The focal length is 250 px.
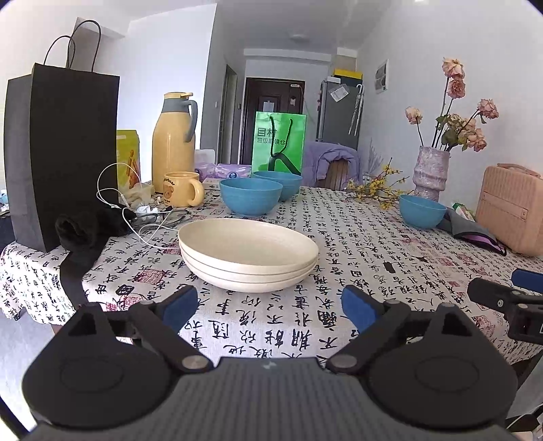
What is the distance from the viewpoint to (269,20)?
2657 millimetres

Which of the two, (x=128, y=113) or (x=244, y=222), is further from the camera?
(x=128, y=113)

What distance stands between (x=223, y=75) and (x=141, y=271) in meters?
3.695

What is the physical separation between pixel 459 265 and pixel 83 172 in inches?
29.71

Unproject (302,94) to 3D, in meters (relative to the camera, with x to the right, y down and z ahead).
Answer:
(0.639, -2.584, 4.474)

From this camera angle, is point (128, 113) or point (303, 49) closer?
point (128, 113)

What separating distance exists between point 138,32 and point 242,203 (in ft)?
11.677

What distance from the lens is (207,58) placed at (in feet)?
8.026

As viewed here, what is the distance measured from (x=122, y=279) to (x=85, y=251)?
111 mm

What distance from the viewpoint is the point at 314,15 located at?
7.740 ft

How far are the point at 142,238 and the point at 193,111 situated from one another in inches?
15.86

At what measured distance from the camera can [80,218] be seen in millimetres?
320

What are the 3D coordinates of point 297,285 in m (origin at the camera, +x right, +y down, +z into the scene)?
(0.035, 0.077, 0.320)

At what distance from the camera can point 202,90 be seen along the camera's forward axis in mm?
2591

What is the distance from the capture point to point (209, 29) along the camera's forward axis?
7.562 ft

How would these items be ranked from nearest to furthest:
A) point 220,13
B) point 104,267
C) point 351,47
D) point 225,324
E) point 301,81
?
point 225,324 → point 104,267 → point 220,13 → point 351,47 → point 301,81

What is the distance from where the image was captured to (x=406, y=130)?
167.1 centimetres

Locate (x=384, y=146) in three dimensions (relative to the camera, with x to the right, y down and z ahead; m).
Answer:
(1.082, -0.756, 2.155)

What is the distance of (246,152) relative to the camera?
4.933 meters

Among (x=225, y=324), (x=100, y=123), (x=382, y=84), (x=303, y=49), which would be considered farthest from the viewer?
(x=303, y=49)

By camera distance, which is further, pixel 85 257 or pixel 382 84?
pixel 382 84

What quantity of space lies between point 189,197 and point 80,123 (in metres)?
0.313

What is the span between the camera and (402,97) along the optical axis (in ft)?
5.535
